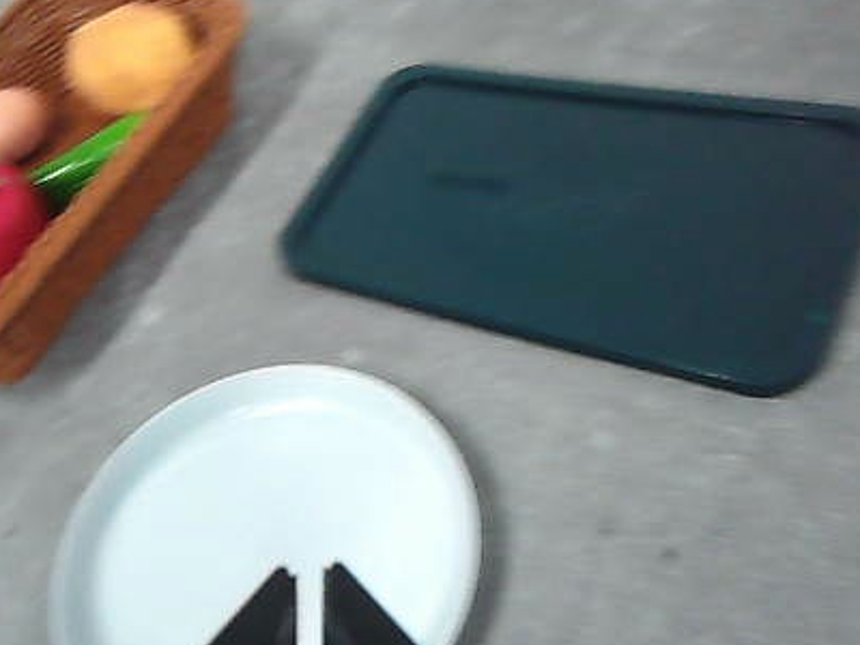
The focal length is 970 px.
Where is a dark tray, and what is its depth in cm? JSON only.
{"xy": [678, 233], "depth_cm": 44.5}
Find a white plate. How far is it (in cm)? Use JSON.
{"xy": [299, 465], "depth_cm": 43.8}
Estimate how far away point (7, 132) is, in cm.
60.1
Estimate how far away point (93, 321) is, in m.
0.544
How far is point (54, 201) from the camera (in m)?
0.578
